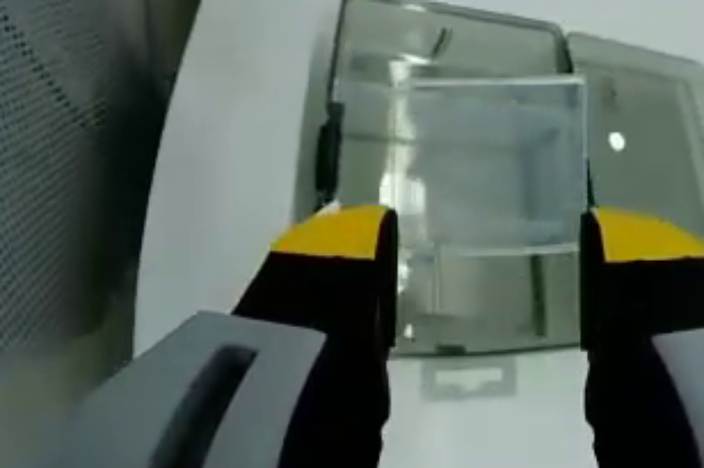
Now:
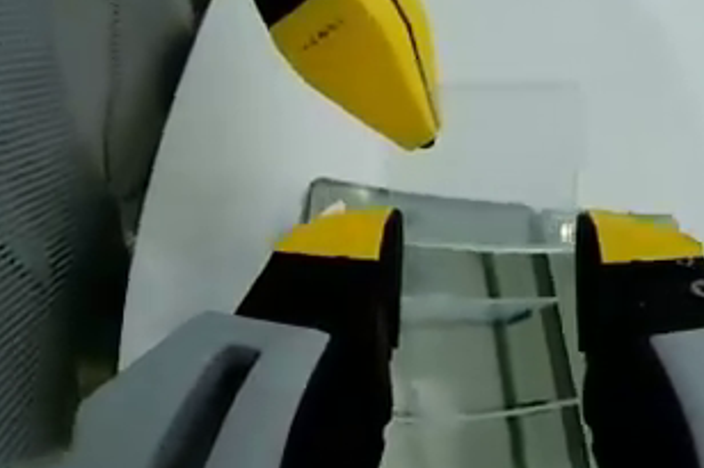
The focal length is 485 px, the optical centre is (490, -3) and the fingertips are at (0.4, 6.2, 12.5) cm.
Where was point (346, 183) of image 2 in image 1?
out of view
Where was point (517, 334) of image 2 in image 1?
[543, 161]
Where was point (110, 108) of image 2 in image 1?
out of view
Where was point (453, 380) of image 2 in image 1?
[476, 206]
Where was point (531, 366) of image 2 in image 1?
[554, 198]
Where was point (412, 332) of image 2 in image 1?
[438, 153]
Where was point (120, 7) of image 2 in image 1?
out of view
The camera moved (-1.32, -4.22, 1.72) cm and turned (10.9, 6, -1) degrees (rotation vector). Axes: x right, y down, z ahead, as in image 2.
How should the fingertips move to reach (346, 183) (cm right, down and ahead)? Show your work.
Same point in image 1: out of view, so can't triangulate
Estimated depth ≈ 20.1 cm
Right of the camera ≈ -6.5 cm
Down from the camera ≈ 8.4 cm
From the fingertips = (right, down, depth) - fingertips = (-6.5, 8.4, 20.1) - (0.4, 6.2, 12.5) = (-6.9, 2.2, 7.6) cm
Between the fingers? no
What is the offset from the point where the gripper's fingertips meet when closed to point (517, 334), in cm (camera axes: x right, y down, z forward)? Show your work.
Same point in image 1: (543, 161)
Lens distortion: too large to triangulate
Estimated depth ≈ 20.2 cm
Right of the camera ≈ 1.4 cm
Down from the camera ≈ 17.1 cm
From the fingertips = (right, down, depth) - fingertips = (1.4, 17.1, 20.2) - (0.4, 6.2, 12.5) = (1.0, 10.9, 7.7) cm
Between the fingers? no
